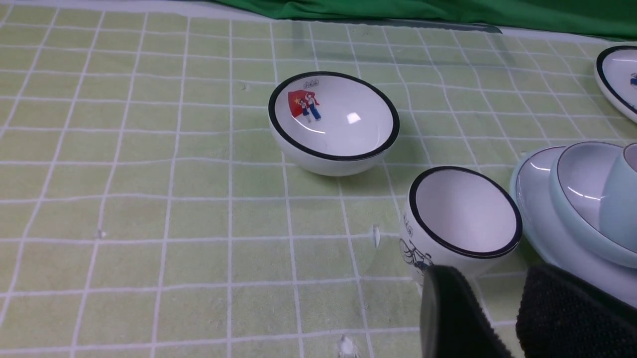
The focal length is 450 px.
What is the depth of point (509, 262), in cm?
36.7
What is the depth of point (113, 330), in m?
0.291
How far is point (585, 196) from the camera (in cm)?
38.9
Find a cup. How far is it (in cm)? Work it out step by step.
Location: (461, 227)
Edges: (400, 230), (519, 211)
Apparent span = sqrt((519 - 400)^2 + (230 - 211)^2) = 121 px
Physical span: about 8.0 cm
Depth = focal length * physical span / apparent span = 450 * 8.0 / 121 = 29.8 cm
